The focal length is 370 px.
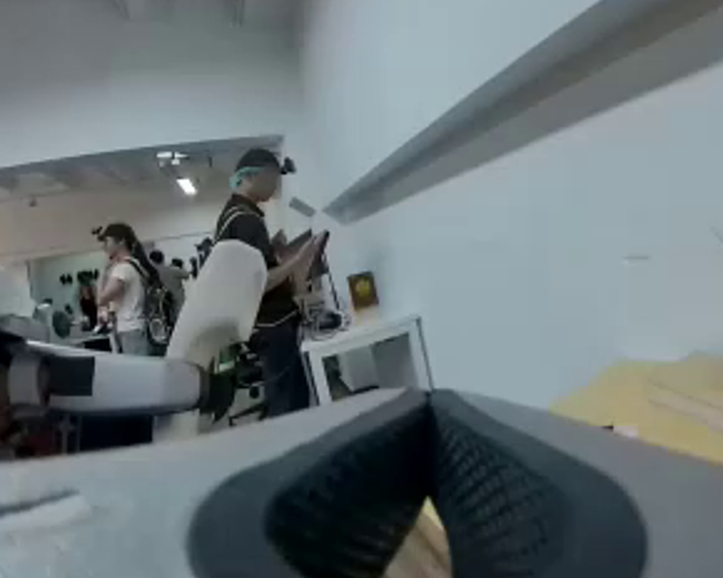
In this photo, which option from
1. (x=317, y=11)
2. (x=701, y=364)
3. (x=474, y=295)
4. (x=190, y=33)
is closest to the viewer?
(x=701, y=364)

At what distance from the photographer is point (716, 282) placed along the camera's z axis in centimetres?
55.3

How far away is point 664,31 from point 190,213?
5.484 meters

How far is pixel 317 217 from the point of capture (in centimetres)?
315.0

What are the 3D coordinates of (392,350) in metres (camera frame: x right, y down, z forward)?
(0.191, 0.388, 2.411)

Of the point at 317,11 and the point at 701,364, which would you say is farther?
the point at 317,11

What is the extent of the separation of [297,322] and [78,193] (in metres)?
4.650

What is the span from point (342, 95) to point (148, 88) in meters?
1.824

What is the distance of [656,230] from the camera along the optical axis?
656 millimetres

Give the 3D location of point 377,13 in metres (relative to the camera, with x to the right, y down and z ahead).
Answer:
(0.031, -1.154, 1.324)

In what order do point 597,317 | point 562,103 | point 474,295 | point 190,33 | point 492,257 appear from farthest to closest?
point 190,33
point 474,295
point 492,257
point 597,317
point 562,103

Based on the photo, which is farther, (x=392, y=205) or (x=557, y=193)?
(x=392, y=205)

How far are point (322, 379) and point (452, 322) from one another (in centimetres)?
69.9

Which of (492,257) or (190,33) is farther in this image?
(190,33)

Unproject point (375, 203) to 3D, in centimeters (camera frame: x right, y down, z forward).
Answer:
(7.7, -52.3, 226.7)

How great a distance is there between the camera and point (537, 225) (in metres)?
1.018

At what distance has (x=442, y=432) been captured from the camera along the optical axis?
10.4 cm

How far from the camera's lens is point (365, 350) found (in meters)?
2.980

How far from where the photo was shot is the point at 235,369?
1901 mm

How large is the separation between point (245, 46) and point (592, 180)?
10.374ft

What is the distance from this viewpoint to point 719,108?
444 millimetres

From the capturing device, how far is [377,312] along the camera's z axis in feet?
7.806

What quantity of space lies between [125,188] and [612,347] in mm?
5707
